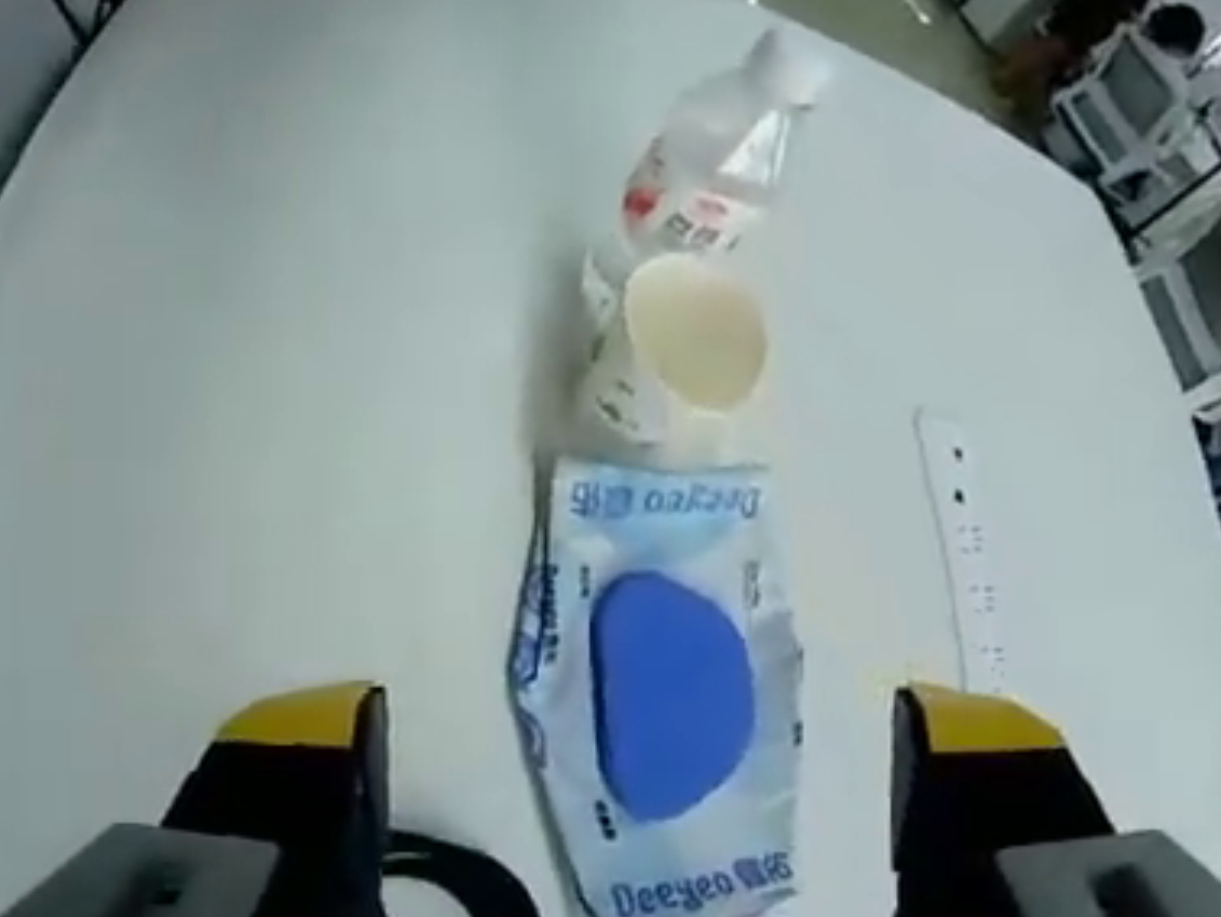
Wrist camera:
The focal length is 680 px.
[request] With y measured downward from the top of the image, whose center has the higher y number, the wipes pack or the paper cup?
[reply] The wipes pack
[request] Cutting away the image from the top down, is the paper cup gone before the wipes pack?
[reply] Yes
